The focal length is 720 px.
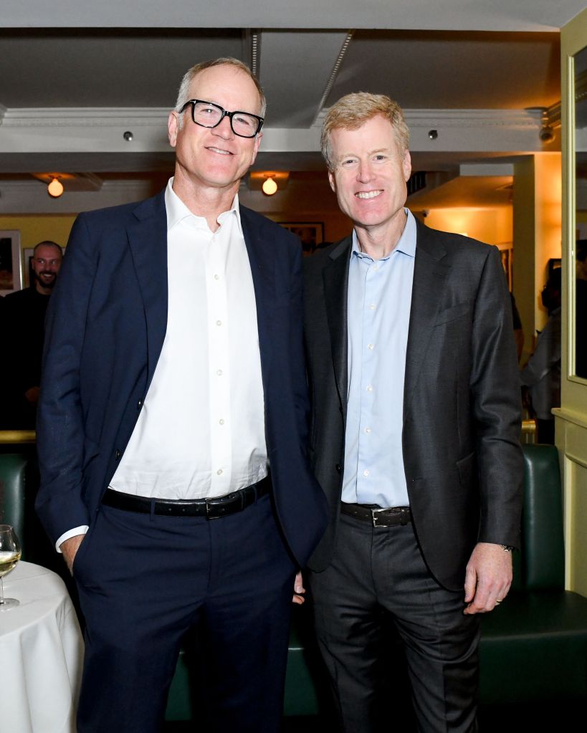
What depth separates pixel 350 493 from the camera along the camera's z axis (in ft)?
5.77

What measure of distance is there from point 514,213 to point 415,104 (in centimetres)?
177

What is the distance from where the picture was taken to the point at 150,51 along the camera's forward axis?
4805 millimetres

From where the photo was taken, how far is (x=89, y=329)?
1.62m

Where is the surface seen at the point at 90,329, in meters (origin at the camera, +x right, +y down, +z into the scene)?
(-0.46, -0.08, 1.62)

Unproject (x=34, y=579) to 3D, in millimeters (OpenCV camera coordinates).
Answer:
(-760, 626, 2107)

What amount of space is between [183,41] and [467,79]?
228 centimetres

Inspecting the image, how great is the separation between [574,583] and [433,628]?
1.45m

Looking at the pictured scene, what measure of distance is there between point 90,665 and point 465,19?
2.93m

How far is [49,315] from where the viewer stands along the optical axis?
1628 mm

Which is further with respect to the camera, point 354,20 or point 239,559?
point 354,20

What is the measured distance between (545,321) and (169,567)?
592 centimetres

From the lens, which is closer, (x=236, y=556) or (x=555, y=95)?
(x=236, y=556)

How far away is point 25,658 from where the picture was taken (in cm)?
182

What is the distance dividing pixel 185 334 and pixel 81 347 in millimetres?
234

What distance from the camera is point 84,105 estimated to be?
616 cm

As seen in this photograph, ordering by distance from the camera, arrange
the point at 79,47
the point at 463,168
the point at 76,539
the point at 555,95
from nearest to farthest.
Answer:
1. the point at 76,539
2. the point at 79,47
3. the point at 555,95
4. the point at 463,168

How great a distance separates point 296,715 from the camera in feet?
8.30

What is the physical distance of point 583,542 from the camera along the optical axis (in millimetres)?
2859

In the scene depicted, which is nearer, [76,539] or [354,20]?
[76,539]

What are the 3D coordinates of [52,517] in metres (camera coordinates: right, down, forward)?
(-0.53, 0.33, 1.57)

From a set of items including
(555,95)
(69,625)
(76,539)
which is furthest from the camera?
(555,95)

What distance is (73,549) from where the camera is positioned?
5.17 feet
